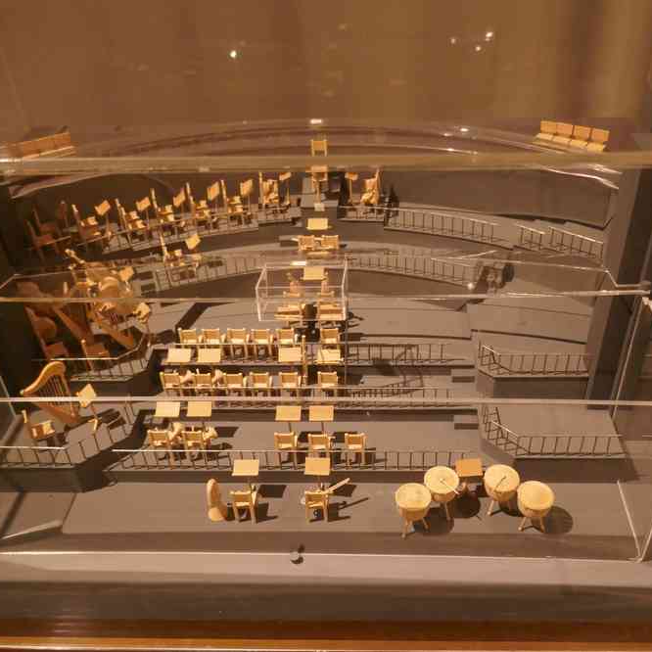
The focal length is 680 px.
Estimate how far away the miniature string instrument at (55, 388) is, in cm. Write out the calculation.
Opposite edges: (35, 378), (81, 421)
True size ≈ 6.9 cm
Size in pixels = √((81 - 35)² + (421 - 378)²) = 63 px
Distance from the camera = focal length · true size / size in pixels = 680 · 6.9 / 63 = 74.5 cm
